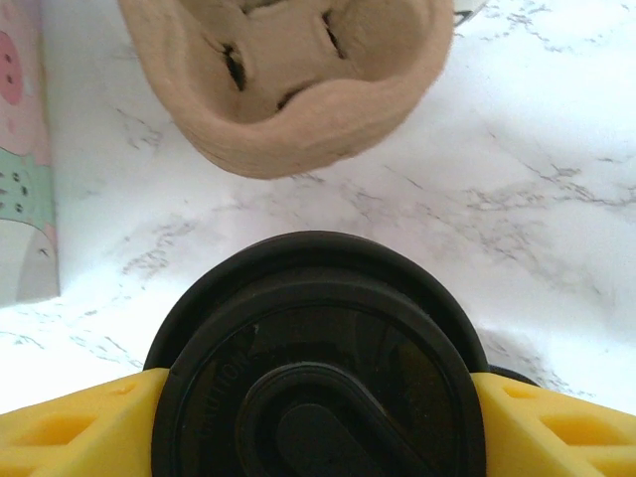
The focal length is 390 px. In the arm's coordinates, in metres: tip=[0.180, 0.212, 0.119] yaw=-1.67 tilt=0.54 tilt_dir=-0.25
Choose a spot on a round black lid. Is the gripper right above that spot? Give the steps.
Round black lid: pixel (318, 378)
Spot straight below the gripper: (319, 390)
Error right in the image ~ -0.002 m
Error up in the image ~ 0.006 m
Image right, in the arm's axes = (cos(yaw), sin(yaw)) = (cos(-1.67), sin(-1.67)) = (-0.099, -0.995)
Image up, in the arm's axes = (-sin(yaw), cos(yaw)) = (0.995, -0.099)
Move = error right * image right + error up * image up = -0.002 * (-0.099, -0.995) + 0.006 * (0.995, -0.099) = (0.006, 0.001) m
Goal = tip + move = (0.180, 0.212) + (0.006, 0.001) = (0.186, 0.213) m
Distance to move = sqrt(0.006**2 + 0.001**2) = 0.006 m
Lined up (within 0.02 m)? 0.006 < 0.02, so yes
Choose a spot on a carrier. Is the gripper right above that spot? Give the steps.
Carrier: pixel (288, 79)
Spot straight below the gripper: (319, 390)
Error right in the image ~ -0.008 m
Error up in the image ~ 0.111 m
Image right, in the arm's axes = (cos(yaw), sin(yaw)) = (cos(-1.67), sin(-1.67)) = (-0.099, -0.995)
Image up, in the arm's axes = (-sin(yaw), cos(yaw)) = (0.995, -0.099)
Move = error right * image right + error up * image up = -0.008 * (-0.099, -0.995) + 0.111 * (0.995, -0.099) = (0.111, -0.003) m
Goal = tip + move = (0.180, 0.212) + (0.111, -0.003) = (0.291, 0.209) m
Distance to move = sqrt(0.111**2 + (-0.003)**2) = 0.111 m
Lined up (within 0.02 m)? 0.111 >= 0.02, so no
